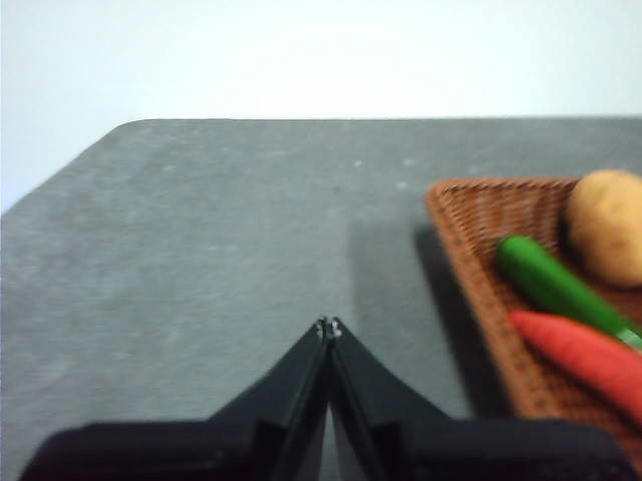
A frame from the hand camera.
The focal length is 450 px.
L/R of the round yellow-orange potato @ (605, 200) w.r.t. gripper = right
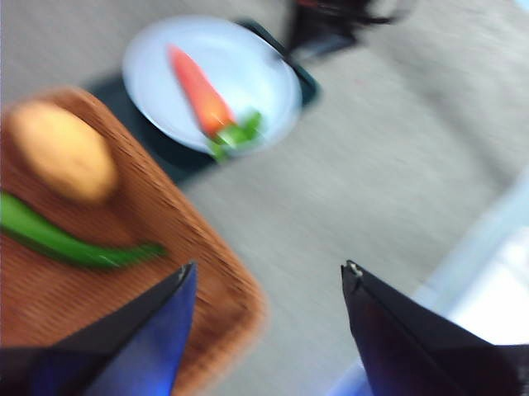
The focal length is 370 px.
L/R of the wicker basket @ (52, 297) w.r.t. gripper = left
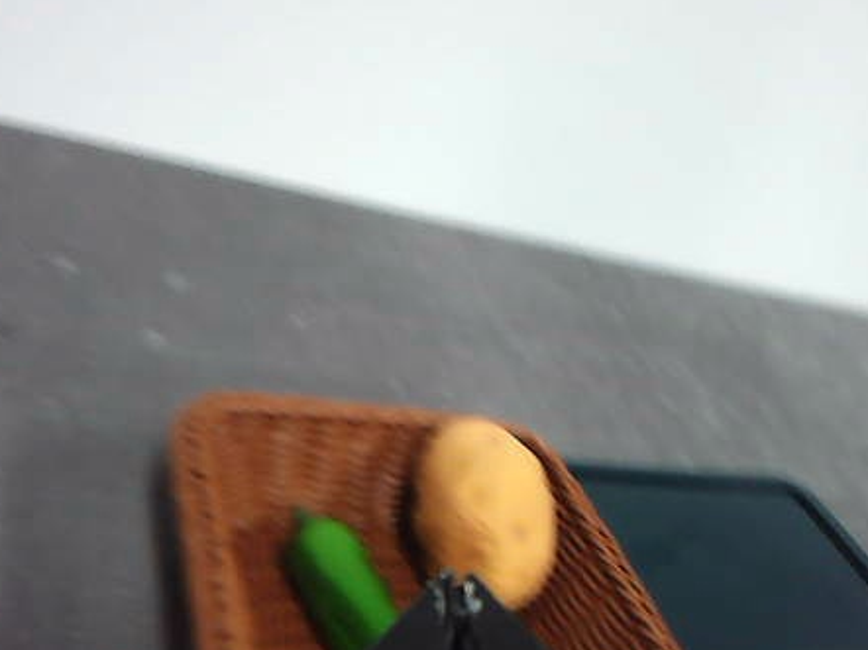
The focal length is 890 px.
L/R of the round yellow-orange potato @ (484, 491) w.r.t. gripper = right
